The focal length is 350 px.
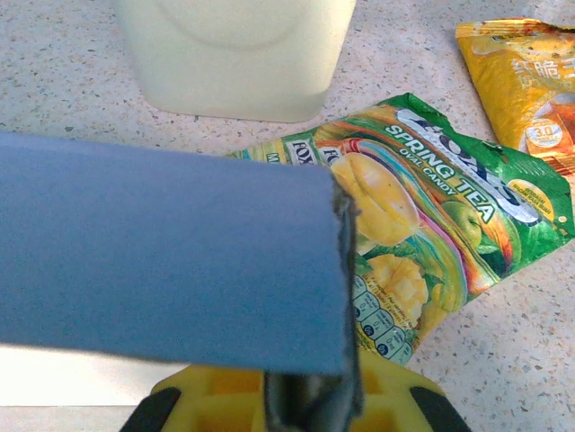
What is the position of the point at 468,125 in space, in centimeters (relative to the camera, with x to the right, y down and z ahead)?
(12.6, -6.6, 24.4)

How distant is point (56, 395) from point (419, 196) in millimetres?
173

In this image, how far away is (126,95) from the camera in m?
0.218

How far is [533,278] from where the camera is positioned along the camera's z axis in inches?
7.53

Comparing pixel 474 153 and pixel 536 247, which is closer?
pixel 536 247

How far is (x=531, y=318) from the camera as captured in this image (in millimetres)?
180

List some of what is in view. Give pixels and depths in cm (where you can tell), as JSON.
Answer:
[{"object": "green candy bag", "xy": [431, 234], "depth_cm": 15.2}, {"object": "raised blue panel", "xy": [171, 243]}]

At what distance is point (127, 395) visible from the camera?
137 mm

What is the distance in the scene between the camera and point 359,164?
6.74 inches

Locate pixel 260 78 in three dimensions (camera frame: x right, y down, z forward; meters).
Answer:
(-0.015, -0.077, 0.192)

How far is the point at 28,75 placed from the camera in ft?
0.709

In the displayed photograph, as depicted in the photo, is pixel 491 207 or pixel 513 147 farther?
pixel 513 147

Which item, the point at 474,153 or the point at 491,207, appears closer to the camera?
the point at 491,207

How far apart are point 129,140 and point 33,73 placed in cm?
8.3

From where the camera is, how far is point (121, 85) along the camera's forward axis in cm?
22.2

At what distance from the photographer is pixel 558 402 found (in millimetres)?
161

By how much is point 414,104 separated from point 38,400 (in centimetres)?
25.4
